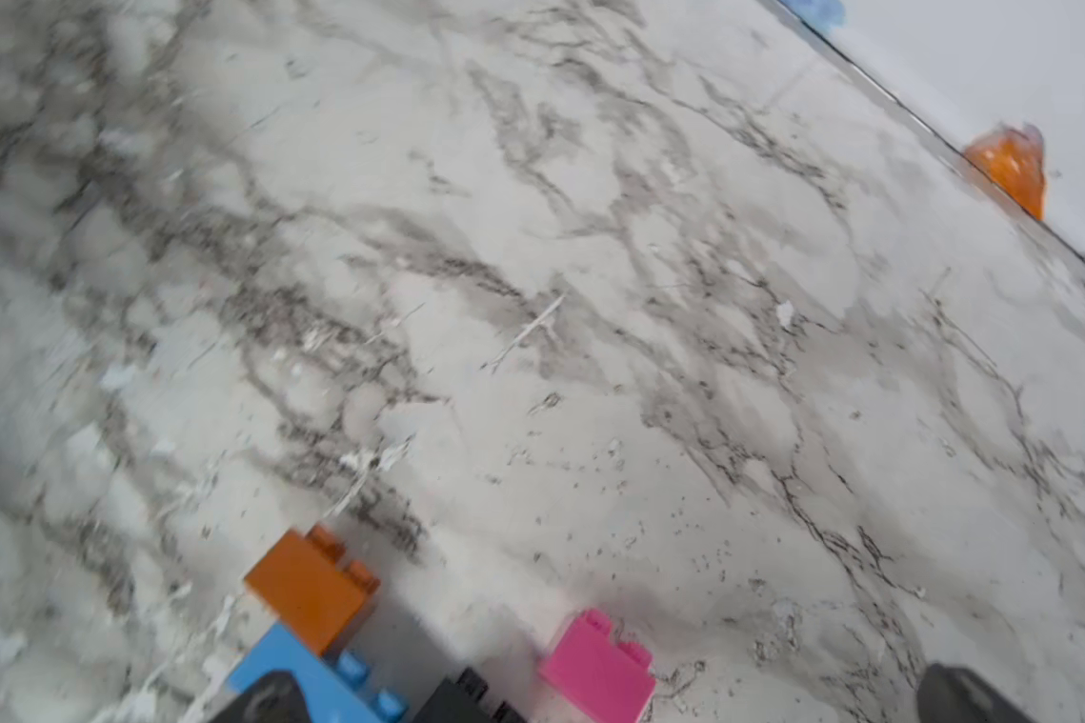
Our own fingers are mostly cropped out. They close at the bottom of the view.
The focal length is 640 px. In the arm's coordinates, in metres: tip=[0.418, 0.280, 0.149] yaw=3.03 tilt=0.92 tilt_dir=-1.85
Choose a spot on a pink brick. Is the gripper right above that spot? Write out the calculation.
Pink brick: at (597, 670)
Where the gripper would land: (515, 689)
Offset right in the picture ≈ 0.021 m
Offset up in the picture ≈ 0.006 m
Picture right, in the arm's axes = (cos(yaw), sin(yaw)) = (cos(3.03), sin(3.03)) = (-0.994, 0.111)
Picture up, in the arm's axes = (-sin(yaw), cos(yaw)) = (-0.111, -0.994)
Move = offset right × picture right + offset up × picture up = 0.021 × (-0.994, 0.111) + 0.006 × (-0.111, -0.994) = (-0.022, -0.004) m
Target = tip + move = (0.418, 0.280) + (-0.022, -0.004) = (0.396, 0.276) m
Length of the move = √((-0.022)² + (-0.004)²) = 0.022 m
Lined up (within 0.02 m)? 0.022 ≥ 0.02, so no
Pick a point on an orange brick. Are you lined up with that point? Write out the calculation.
Orange brick: at (318, 591)
Where the gripper would land: (515, 689)
Offset right in the picture ≈ -0.063 m
Offset up in the picture ≈ 0.025 m
Picture right, in the arm's axes = (cos(yaw), sin(yaw)) = (cos(3.03), sin(3.03)) = (-0.994, 0.111)
Picture up, in the arm's axes = (-sin(yaw), cos(yaw)) = (-0.111, -0.994)
Move = offset right × picture right + offset up × picture up = -0.063 × (-0.994, 0.111) + 0.025 × (-0.111, -0.994) = (0.060, -0.032) m
Target = tip + move = (0.418, 0.280) + (0.060, -0.032) = (0.478, 0.248) m
Length of the move = √(0.060² + (-0.032)²) = 0.068 m
Lined up (within 0.02 m)? 0.068 ≥ 0.02, so no
